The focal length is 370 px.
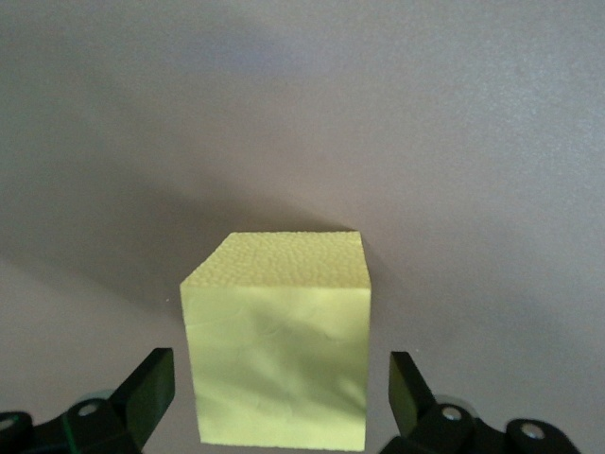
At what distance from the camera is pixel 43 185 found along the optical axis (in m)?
0.17

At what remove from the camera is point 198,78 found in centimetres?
14.6

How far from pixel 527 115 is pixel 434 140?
3.5 cm

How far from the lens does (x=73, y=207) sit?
0.17 m

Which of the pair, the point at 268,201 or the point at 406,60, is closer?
the point at 406,60

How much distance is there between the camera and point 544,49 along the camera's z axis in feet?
0.43

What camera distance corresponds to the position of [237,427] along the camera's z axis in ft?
0.41

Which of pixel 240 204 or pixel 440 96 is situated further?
pixel 240 204

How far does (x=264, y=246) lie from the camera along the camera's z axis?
150mm

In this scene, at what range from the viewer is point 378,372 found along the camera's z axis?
0.636 feet

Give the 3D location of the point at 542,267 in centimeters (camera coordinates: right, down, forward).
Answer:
(10.6, 1.6, 16.3)

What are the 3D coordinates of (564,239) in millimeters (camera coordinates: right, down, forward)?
(112, 4, 157)

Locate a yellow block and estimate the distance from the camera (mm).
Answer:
(280, 340), 115 mm

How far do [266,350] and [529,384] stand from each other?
0.15 metres

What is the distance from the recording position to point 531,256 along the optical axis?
0.529 ft

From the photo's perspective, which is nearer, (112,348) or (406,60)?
(406,60)

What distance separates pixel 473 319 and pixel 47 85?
0.22 meters

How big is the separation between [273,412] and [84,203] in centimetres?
13.0
